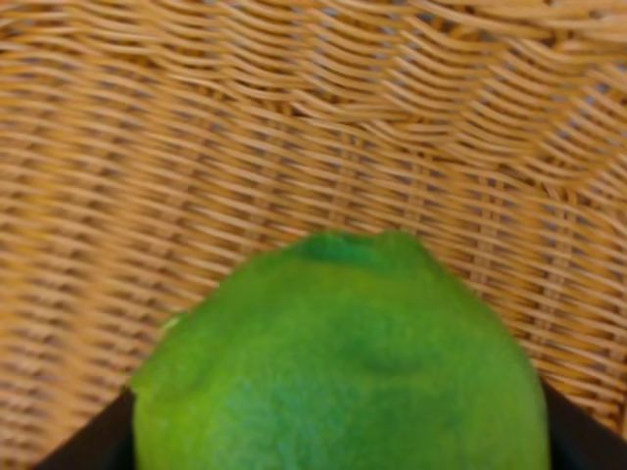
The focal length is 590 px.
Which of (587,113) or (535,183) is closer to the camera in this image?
(587,113)

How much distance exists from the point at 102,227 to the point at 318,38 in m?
0.09

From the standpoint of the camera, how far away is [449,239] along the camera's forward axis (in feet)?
0.62

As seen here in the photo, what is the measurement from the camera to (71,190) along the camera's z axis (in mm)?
185

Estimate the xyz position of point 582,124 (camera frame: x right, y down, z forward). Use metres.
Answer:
(0.077, -0.033, 0.170)

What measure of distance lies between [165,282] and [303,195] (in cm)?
5.0

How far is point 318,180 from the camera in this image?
186 millimetres

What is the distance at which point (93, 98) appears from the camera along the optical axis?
0.18m

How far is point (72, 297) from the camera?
0.18 meters

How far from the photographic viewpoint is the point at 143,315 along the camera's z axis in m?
0.18

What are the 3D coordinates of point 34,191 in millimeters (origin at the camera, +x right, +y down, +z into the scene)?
(-86, -15, 185)

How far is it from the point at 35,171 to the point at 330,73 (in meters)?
0.10

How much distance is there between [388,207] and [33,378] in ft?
0.39

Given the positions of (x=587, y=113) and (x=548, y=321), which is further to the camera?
(x=548, y=321)

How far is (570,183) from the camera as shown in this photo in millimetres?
188

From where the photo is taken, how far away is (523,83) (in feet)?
0.53

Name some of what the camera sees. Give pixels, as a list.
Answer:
- green oval fruit (343, 363)

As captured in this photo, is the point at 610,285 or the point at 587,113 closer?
the point at 587,113
